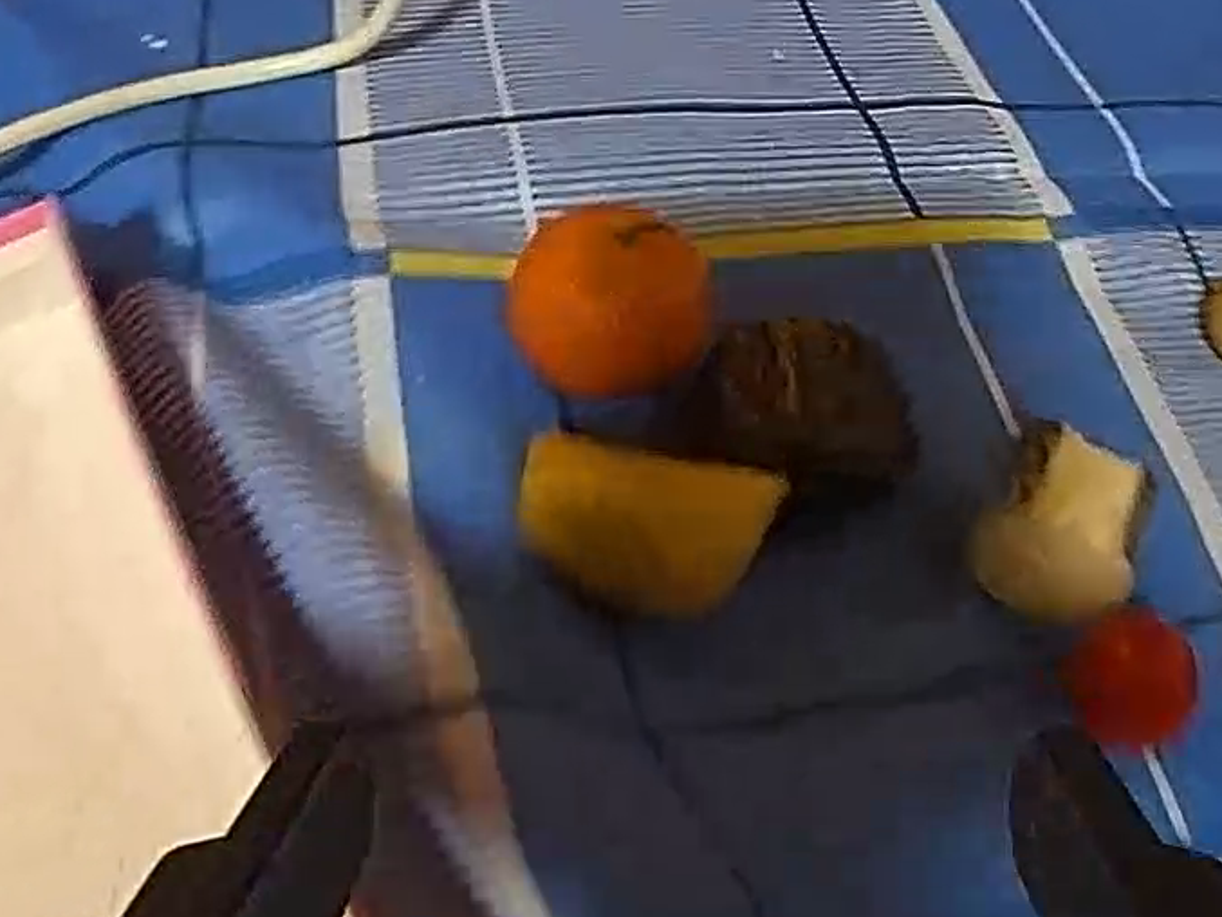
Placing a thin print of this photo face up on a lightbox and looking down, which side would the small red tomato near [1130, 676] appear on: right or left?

right

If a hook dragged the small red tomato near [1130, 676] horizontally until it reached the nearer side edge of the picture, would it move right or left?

right

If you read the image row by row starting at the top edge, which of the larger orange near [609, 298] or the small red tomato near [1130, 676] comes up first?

the larger orange

